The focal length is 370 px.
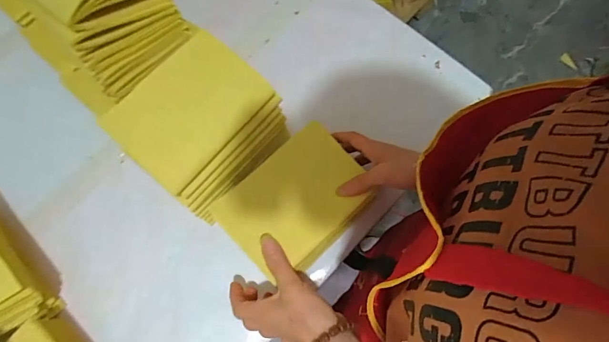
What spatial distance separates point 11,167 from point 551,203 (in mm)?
685

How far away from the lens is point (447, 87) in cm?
55.0

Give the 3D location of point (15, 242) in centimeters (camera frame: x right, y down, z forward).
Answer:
(-33.8, 8.4, 43.8)

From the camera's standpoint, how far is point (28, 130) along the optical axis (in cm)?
56.2

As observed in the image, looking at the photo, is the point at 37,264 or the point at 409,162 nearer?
the point at 409,162

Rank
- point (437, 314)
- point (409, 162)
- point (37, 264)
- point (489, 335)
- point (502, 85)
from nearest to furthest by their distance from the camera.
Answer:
point (489, 335) < point (437, 314) < point (409, 162) < point (37, 264) < point (502, 85)

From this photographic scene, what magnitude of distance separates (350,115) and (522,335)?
442 mm

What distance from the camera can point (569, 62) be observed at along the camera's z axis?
62.64 inches

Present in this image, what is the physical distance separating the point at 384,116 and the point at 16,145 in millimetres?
557

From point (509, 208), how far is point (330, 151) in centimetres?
25.2

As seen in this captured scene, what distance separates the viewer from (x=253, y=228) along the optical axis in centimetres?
40.7

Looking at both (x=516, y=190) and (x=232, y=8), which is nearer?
(x=516, y=190)

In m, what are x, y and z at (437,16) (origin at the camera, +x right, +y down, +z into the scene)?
(0.612, -0.708, 1.721)

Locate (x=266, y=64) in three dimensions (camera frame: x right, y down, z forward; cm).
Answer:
(-5.8, -16.1, 56.5)

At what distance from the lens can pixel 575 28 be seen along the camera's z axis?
1.721 m

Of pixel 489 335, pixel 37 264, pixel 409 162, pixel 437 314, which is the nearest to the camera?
pixel 489 335

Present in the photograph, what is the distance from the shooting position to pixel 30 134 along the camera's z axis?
563 millimetres

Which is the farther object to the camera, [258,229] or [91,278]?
[91,278]

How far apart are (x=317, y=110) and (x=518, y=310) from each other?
44.7 cm

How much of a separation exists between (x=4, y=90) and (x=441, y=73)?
0.639 m

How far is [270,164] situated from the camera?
1.412ft

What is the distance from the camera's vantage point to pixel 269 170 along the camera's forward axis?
42.8 centimetres

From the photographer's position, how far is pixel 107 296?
46.2cm
